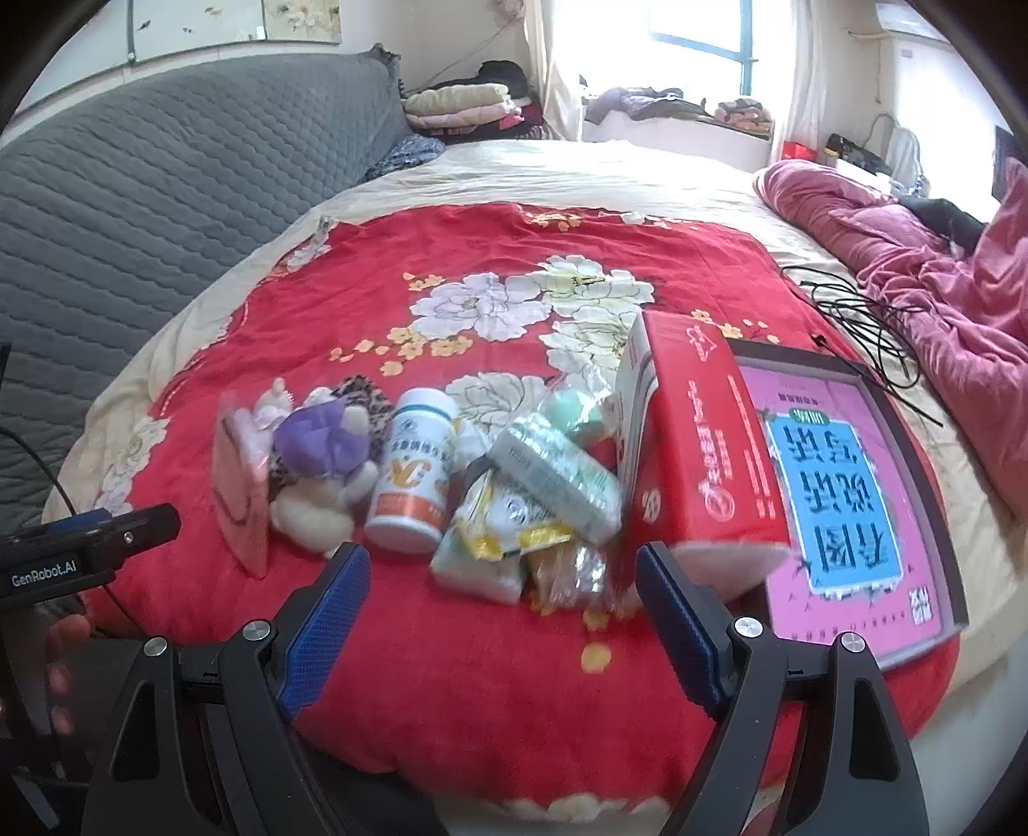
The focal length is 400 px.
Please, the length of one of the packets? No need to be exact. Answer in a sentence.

Physically, the packets are about 0.08 metres in length.

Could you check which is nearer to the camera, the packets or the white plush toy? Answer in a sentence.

When the packets and the white plush toy are compared by distance to the camera, the closer is the packets.

